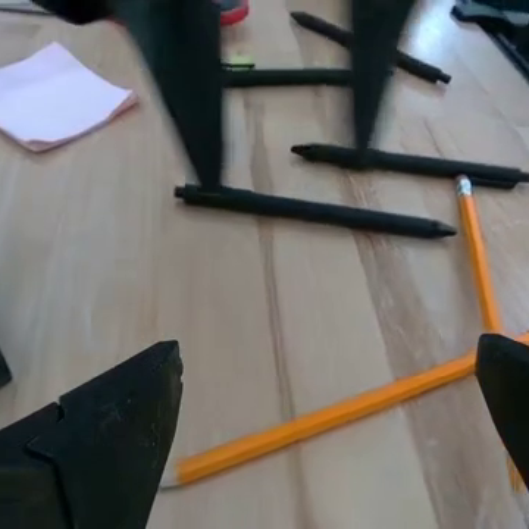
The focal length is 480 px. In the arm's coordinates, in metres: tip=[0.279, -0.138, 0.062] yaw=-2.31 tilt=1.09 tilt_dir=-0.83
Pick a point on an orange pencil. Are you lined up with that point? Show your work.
Orange pencil: at (252, 447)
Going straight down, the gripper lands at: (276, 463)
Offset right in the image ≈ -0.008 m
Offset up in the image ≈ 0.003 m
Image right, in the arm's axes = (cos(yaw), sin(yaw)) = (cos(-2.31), sin(-2.31)) = (-0.674, -0.739)
Image up, in the arm's axes = (-sin(yaw), cos(yaw)) = (0.739, -0.674)
Move = offset right · image right + offset up · image up = -0.008 · (-0.674, -0.739) + 0.003 · (0.739, -0.674) = (0.008, 0.004) m
New position = tip + move = (0.279, -0.138) + (0.008, 0.004) = (0.287, -0.134) m
Distance to move = √(0.008² + 0.004²) = 0.009 m
Lined up (within 0.02 m)? 0.009 < 0.02, so yes
